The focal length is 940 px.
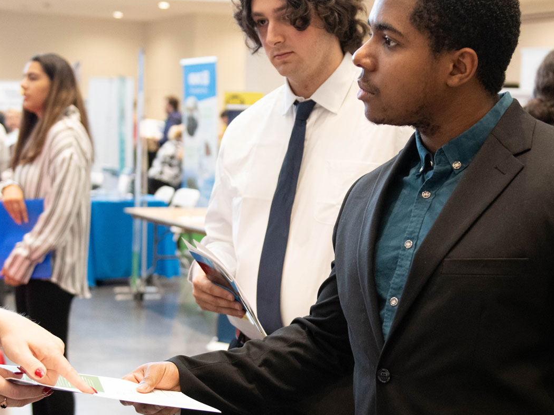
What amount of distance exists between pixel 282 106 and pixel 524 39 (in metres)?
13.3

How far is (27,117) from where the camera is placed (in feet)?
14.0

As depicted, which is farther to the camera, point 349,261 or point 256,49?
point 256,49

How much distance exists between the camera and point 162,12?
18101mm

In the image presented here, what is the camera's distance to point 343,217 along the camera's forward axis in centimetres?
168

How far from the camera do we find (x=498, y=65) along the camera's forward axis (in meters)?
1.50

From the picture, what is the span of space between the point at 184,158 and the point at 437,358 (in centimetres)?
758

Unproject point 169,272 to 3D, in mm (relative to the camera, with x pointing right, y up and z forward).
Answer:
(-1117, -682, 9712)

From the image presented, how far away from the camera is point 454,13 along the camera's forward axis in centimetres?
145

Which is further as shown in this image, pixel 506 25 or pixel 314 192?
pixel 314 192

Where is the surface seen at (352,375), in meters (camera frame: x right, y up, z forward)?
(0.15, -0.34, 1.86)

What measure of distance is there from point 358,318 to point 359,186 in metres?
0.29

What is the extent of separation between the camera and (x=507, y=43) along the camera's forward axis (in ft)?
4.89

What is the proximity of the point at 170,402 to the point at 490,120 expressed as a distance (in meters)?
0.66

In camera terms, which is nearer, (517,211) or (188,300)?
(517,211)

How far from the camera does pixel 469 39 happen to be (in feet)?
4.78

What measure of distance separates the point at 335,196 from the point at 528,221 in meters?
0.85

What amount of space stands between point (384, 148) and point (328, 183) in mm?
154

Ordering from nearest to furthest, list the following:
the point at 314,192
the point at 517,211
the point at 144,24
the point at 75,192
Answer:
the point at 517,211 → the point at 314,192 → the point at 75,192 → the point at 144,24

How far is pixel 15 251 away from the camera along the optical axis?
3.89 metres

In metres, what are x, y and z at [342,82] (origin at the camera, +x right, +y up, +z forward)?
(0.15, 0.29, 2.22)

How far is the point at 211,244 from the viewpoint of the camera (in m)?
2.44

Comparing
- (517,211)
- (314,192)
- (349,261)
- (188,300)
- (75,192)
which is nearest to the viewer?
(517,211)
